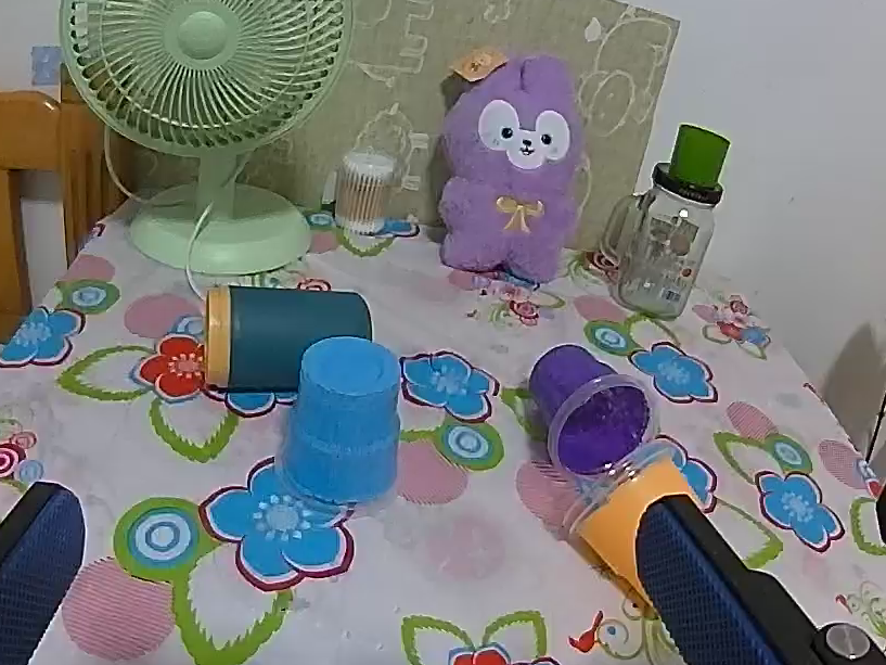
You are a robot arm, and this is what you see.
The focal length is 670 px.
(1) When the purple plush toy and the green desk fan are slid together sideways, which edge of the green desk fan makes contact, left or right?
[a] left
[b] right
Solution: [b] right
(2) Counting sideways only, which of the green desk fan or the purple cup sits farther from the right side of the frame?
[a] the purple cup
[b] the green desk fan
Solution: [b] the green desk fan
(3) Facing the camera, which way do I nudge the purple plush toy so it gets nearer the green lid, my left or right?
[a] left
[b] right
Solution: [a] left
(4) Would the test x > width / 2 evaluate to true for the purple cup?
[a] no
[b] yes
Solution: [b] yes
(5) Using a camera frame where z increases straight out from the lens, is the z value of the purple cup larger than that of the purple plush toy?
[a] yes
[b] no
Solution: [b] no
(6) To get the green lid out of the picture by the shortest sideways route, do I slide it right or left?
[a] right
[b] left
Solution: [a] right
